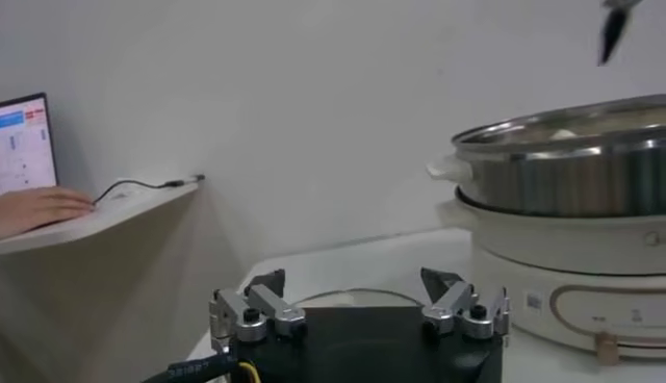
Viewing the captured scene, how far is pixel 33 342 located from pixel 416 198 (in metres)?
1.10

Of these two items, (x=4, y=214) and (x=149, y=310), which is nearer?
(x=4, y=214)

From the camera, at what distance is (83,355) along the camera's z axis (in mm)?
938

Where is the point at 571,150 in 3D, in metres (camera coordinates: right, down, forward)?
(0.202, -0.040, 0.289)

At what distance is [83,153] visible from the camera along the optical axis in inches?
31.56

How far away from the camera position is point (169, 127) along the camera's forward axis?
767 mm

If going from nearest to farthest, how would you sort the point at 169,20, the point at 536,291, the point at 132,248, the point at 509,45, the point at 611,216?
the point at 611,216 → the point at 536,291 → the point at 509,45 → the point at 169,20 → the point at 132,248

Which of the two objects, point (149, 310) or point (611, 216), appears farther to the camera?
point (149, 310)

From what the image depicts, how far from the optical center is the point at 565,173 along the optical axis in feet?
0.97

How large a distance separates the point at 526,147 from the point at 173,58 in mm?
711

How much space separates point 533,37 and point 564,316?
0.55 metres

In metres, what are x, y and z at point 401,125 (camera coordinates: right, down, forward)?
(0.142, -0.149, 0.715)

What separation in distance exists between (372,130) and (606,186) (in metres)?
0.48

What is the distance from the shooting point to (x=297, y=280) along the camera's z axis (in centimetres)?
65.5

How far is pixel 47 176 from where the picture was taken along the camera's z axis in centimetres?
74.6

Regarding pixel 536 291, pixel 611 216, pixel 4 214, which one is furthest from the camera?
pixel 4 214

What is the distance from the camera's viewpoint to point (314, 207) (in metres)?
0.78

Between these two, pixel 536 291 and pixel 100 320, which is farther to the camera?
pixel 100 320

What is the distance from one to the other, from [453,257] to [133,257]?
0.75m

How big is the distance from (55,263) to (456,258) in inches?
38.32

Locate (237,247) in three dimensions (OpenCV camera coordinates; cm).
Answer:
(-22.8, 11.9, 82.0)

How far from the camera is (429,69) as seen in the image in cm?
68.3

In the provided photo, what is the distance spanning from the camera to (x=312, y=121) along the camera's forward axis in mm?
732
